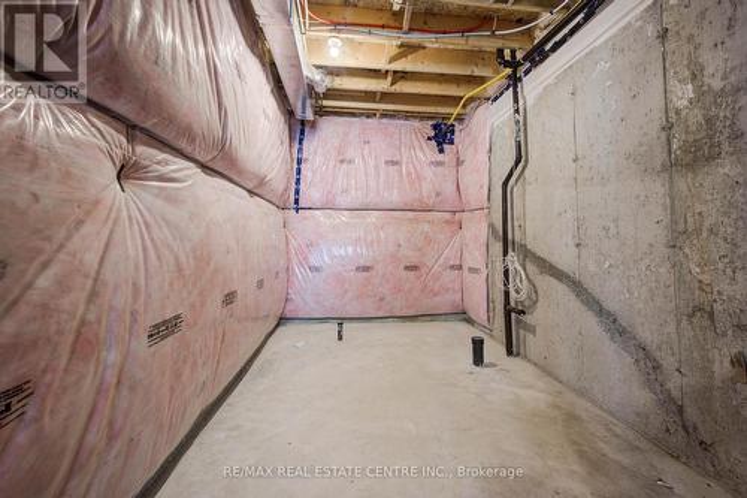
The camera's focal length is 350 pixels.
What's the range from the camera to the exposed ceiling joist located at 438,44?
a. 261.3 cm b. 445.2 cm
a. 261.3 cm
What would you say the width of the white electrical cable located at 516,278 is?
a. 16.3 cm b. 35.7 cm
a. 16.3 cm
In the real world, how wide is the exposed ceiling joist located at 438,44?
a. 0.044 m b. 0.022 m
a. 0.044 m
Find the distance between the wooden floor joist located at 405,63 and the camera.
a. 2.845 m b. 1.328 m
a. 2.845 m
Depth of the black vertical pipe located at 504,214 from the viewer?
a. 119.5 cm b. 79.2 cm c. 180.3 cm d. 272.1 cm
d. 272.1 cm
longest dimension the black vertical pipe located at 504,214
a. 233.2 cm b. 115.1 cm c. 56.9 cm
a. 233.2 cm
